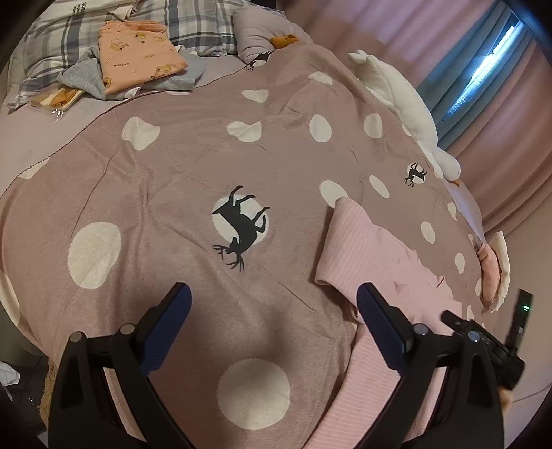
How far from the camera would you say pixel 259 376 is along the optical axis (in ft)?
0.50

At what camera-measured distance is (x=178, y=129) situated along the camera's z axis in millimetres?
270

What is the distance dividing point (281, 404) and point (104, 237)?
0.22 m

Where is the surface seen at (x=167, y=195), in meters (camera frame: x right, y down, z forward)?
(-0.121, -0.034, 0.210)

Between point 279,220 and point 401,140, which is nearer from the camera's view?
point 279,220

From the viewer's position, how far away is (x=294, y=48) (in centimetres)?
43.3

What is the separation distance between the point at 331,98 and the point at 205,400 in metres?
0.59

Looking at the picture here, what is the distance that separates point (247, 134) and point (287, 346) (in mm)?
318

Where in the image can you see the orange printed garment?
(137, 55)

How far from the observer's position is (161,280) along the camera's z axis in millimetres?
162

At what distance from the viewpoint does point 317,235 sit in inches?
11.07

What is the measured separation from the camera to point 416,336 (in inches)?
2.42

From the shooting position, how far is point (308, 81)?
43.7 centimetres

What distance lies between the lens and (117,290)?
13.4cm

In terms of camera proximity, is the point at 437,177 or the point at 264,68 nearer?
the point at 264,68

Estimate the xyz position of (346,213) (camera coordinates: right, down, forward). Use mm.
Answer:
(92, -17, 271)

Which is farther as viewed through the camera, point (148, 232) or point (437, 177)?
point (437, 177)

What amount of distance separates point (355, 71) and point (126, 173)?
740mm
